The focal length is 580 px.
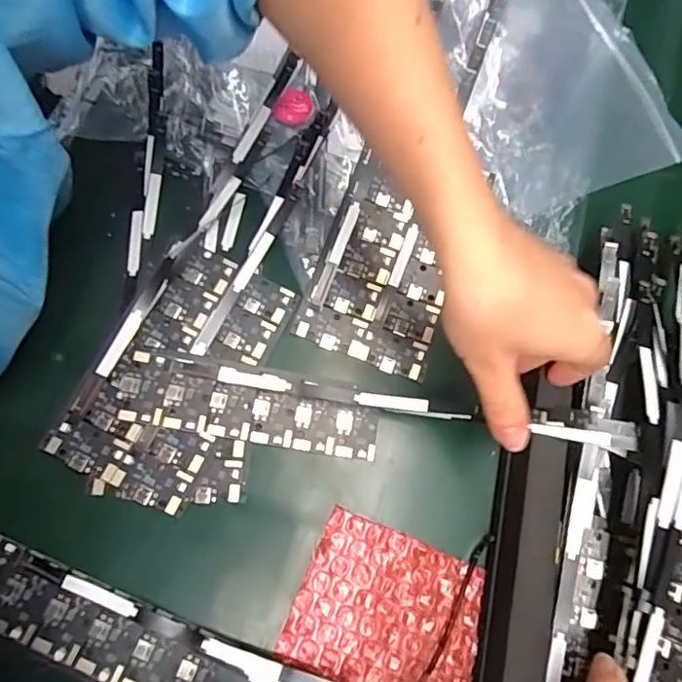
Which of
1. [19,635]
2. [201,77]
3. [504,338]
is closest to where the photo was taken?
[504,338]

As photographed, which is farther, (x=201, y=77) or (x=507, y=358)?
(x=201, y=77)

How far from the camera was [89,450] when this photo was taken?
0.290m

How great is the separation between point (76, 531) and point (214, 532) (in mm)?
66

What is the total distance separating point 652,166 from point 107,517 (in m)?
0.379

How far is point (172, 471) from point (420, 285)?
0.167m

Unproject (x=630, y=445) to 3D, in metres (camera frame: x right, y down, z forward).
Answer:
(0.136, 0.049, 0.270)

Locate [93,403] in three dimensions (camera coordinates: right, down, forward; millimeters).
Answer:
(-127, 32, 296)

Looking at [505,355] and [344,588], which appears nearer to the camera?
[505,355]

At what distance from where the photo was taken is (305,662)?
276 mm

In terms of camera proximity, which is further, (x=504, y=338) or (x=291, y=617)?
(x=291, y=617)

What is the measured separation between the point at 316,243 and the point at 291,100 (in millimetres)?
90

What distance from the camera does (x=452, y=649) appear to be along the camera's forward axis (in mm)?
282

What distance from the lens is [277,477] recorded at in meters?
0.298

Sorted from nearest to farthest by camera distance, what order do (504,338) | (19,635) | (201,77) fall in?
1. (504,338)
2. (19,635)
3. (201,77)

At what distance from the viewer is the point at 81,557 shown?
280 millimetres

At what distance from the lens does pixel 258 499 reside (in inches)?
11.60

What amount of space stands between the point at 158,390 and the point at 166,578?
9.2 centimetres

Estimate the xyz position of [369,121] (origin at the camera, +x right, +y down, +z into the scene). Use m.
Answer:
(0.010, -0.081, 0.211)

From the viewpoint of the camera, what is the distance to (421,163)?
205 millimetres

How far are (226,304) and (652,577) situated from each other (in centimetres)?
24.0

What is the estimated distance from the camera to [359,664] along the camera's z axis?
0.277 meters

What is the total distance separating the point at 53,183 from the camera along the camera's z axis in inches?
8.66
